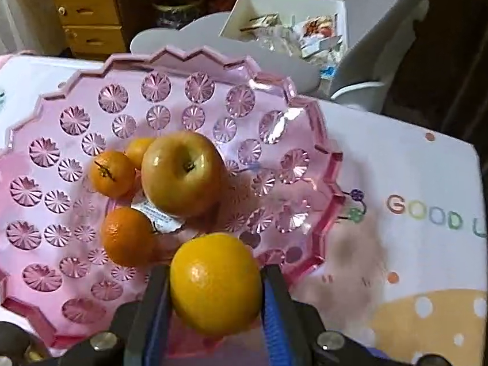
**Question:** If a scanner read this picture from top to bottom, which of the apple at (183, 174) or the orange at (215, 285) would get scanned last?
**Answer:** the orange

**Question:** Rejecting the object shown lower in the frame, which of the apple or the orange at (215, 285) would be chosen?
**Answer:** the apple

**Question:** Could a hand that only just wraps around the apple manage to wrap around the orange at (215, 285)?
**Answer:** yes

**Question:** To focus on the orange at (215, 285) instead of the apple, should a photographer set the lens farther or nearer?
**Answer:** nearer

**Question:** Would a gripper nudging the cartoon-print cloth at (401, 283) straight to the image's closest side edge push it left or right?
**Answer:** right

